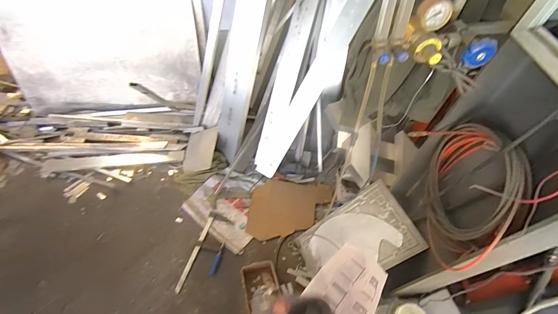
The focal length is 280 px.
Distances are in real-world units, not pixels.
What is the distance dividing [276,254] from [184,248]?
499 millimetres

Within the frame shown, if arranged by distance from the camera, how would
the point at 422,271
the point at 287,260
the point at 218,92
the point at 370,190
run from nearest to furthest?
1. the point at 422,271
2. the point at 370,190
3. the point at 287,260
4. the point at 218,92

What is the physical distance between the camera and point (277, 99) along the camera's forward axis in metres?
1.63

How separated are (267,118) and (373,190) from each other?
2.476 ft

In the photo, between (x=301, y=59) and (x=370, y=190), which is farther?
(x=301, y=59)

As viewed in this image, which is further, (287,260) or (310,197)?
(310,197)

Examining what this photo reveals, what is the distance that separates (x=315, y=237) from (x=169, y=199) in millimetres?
882

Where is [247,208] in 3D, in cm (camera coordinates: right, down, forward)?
(-18.7, 30.1, 161.7)

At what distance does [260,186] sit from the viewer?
169.6 centimetres

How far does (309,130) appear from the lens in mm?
1746

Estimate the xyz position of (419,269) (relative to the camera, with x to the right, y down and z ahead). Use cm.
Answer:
(57.9, 46.3, 113.7)

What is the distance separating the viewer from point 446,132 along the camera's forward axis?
910mm

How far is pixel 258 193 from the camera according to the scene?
166.6 cm

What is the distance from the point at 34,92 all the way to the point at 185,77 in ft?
3.23

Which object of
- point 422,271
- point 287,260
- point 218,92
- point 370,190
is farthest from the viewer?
point 218,92

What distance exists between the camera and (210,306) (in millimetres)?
1341

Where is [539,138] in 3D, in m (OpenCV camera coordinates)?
(0.636, -0.046, 0.675)

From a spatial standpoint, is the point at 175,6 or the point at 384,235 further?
the point at 175,6

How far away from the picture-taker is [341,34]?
4.596ft

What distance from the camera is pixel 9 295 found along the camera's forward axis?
135.9cm

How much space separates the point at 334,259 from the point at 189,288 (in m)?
0.91

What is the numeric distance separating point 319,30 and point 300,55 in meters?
0.16

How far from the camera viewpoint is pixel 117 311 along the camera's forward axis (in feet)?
4.32
